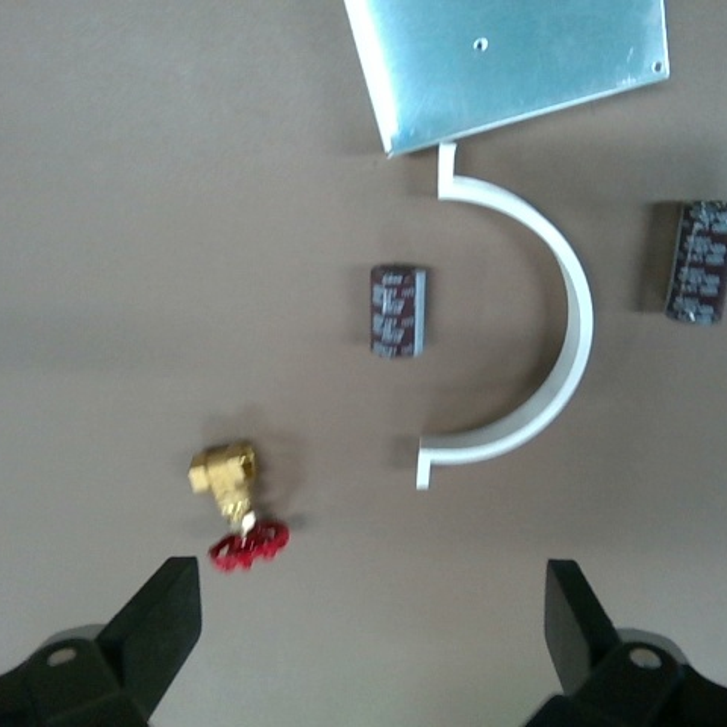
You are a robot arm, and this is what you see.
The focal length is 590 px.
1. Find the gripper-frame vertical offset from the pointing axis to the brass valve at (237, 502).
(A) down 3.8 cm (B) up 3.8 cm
(A)
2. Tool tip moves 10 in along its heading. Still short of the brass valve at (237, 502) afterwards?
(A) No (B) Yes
(A)
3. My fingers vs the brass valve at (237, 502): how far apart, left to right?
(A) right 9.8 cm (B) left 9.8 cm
(B)
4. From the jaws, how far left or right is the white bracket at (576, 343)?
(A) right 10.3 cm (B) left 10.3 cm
(A)
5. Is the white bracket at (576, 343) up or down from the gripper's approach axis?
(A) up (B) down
(A)
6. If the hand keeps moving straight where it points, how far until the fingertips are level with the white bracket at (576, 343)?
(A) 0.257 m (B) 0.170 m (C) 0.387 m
(B)
